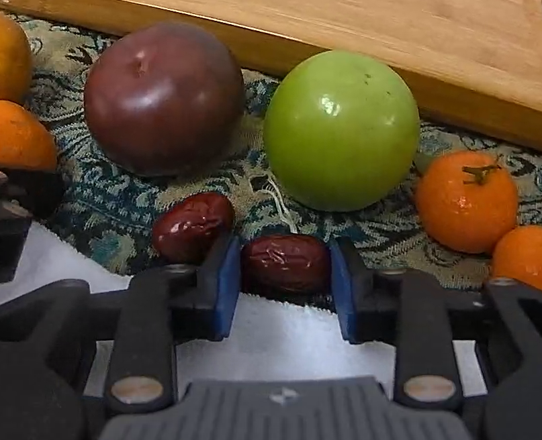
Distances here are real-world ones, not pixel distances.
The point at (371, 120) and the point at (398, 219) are 5 cm apart.
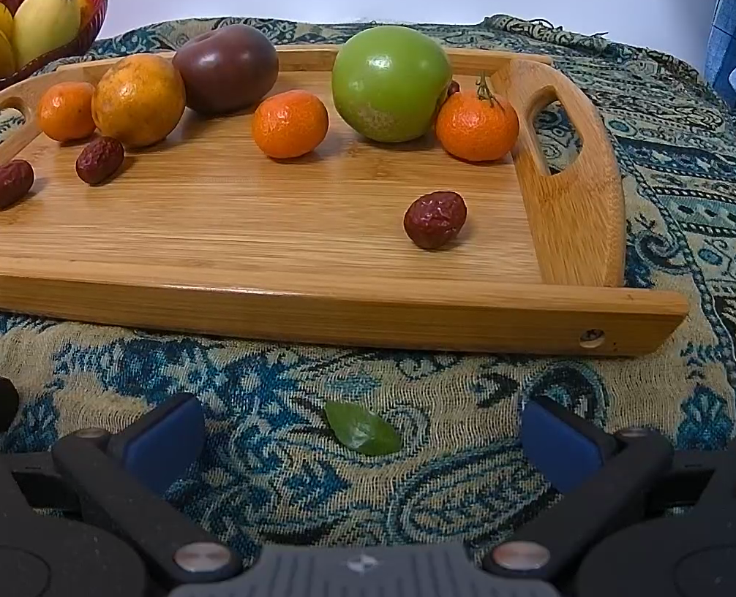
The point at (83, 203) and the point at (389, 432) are 18 cm apart.
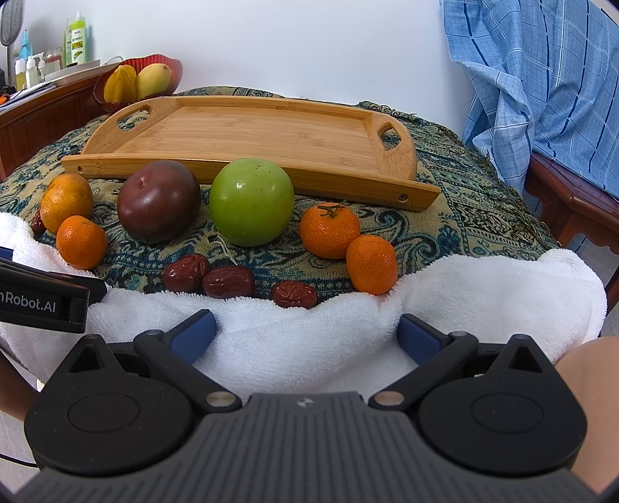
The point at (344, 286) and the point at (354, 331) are 5 cm apart.
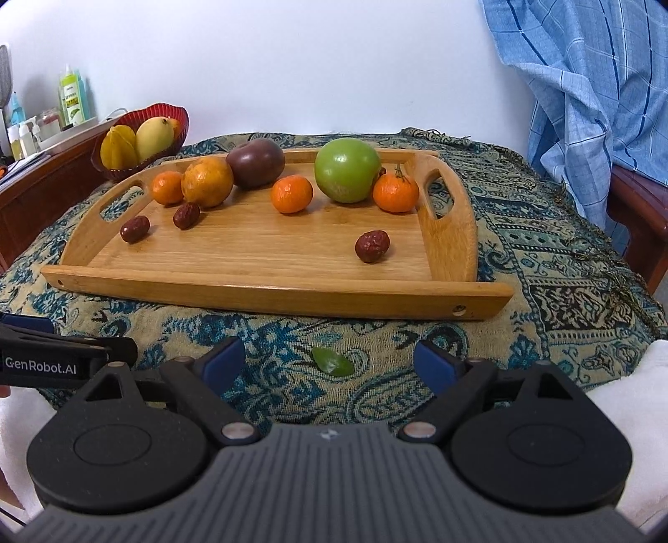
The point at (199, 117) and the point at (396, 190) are 65 cm apart.
